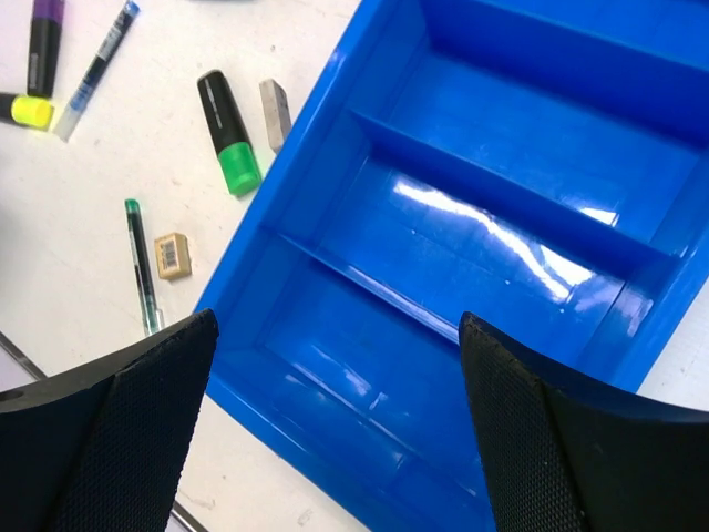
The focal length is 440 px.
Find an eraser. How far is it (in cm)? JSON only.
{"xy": [171, 246], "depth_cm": 34.0}
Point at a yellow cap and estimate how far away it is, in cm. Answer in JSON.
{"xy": [30, 111], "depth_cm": 40.6}
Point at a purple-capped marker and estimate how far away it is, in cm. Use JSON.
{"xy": [40, 41], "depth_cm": 41.1}
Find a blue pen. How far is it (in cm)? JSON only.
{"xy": [74, 110], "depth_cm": 40.1}
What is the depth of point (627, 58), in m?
0.213
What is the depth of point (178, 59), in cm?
37.2
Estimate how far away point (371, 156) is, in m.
0.299
